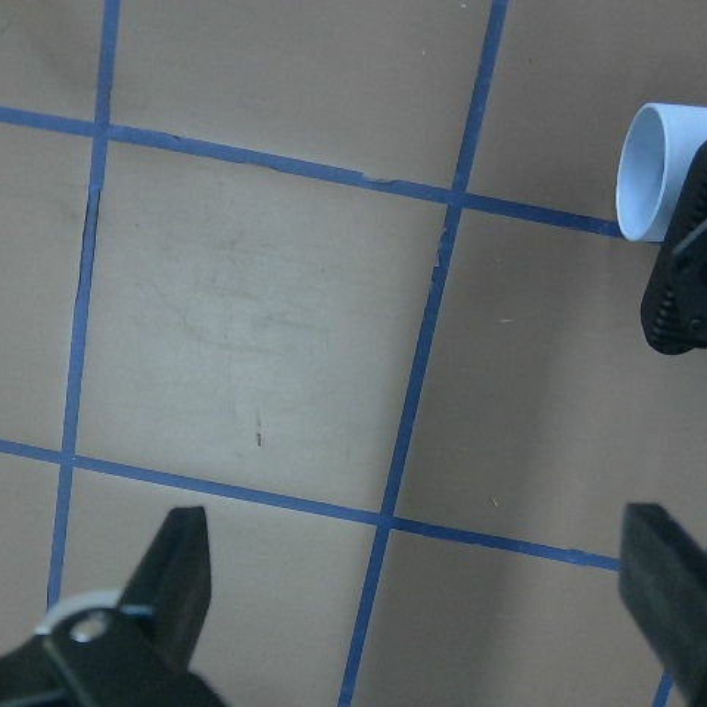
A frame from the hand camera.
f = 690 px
Q1. Measure how far the cup at pixel (667, 133) is from the gripper's fingertips.
A1. 285 mm from the fingertips.

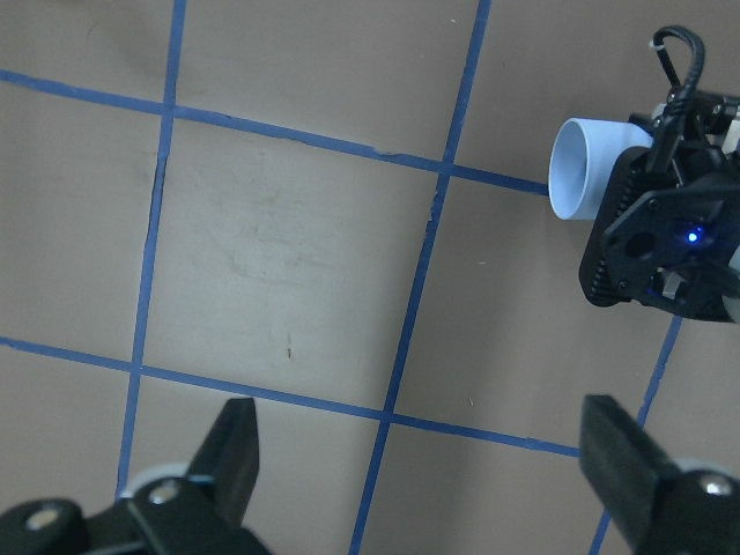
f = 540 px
Q2. Measure how far the cup at pixel (586, 149) is from the gripper's fingertips.
A2. 275 mm from the fingertips.

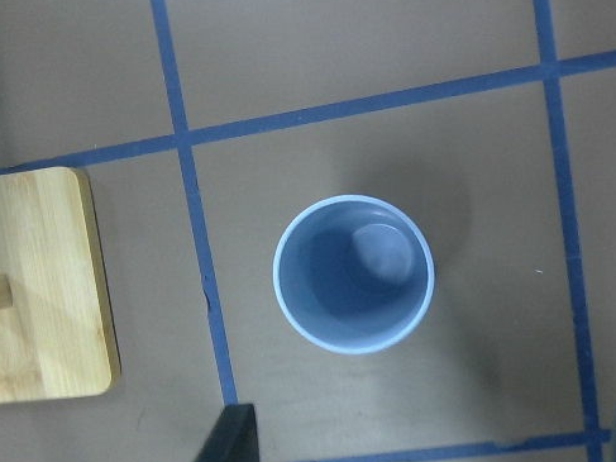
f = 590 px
Q3. Measure how far the cup at pixel (353, 263) is from the gripper's fingertips.
A3. 235 mm from the fingertips.

